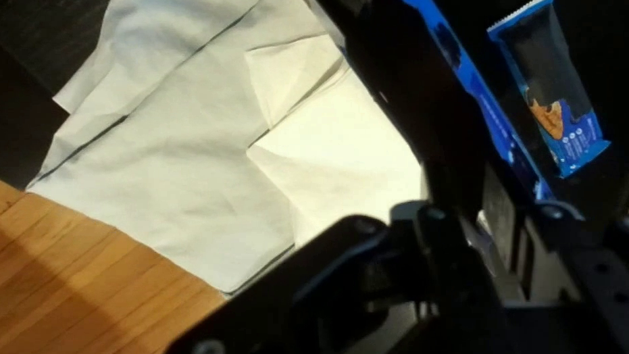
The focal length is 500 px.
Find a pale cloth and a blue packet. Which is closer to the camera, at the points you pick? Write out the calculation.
Pale cloth: pixel (165, 108), depth ~ 32.7 cm
Blue packet: pixel (550, 88), depth ~ 36.5 cm
Compare the depths: 32.7 < 36.5
Answer: pale cloth
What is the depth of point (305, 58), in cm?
32.6
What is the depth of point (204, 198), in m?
0.359
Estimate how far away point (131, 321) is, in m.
1.331
